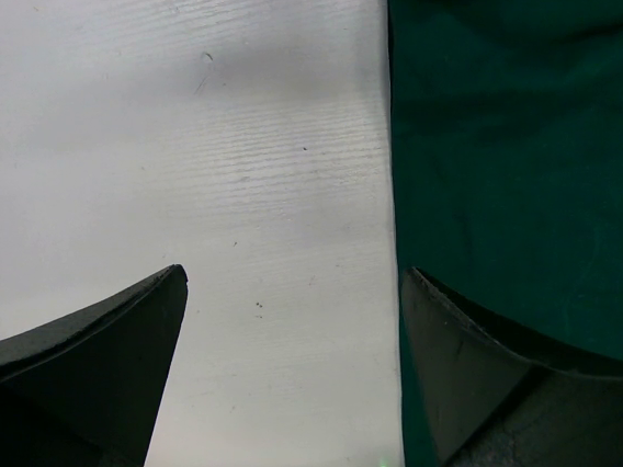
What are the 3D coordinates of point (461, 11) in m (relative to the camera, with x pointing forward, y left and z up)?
(0.201, -0.071, 0.105)

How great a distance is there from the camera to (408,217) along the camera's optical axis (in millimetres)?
266

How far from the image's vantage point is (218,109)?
227 mm

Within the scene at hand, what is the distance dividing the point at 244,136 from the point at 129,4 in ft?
0.268

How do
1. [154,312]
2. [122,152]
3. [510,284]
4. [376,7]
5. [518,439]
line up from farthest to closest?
[510,284]
[122,152]
[376,7]
[154,312]
[518,439]

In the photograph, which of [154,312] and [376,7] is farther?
[376,7]

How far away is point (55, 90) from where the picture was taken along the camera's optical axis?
0.217 metres

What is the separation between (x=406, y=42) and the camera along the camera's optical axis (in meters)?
0.204

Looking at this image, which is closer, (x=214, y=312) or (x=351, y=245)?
(x=351, y=245)

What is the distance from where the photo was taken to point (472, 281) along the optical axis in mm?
293

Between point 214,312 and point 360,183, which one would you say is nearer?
point 360,183

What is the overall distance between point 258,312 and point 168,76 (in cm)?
16.3

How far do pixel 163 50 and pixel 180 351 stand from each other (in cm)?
20.6

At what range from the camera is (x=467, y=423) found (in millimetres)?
88

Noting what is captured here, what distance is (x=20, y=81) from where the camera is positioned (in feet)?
0.702

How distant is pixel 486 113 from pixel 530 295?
0.474ft

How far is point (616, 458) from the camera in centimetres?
5.1

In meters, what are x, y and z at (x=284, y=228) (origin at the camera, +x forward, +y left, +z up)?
(0.267, 0.017, 0.003)

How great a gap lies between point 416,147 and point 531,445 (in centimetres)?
19.6

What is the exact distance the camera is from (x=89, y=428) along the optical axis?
8.5 cm

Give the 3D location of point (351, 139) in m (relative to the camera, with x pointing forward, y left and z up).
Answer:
(0.240, -0.022, 0.052)

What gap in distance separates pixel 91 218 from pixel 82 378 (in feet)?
0.648

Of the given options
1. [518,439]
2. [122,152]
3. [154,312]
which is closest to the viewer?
[518,439]
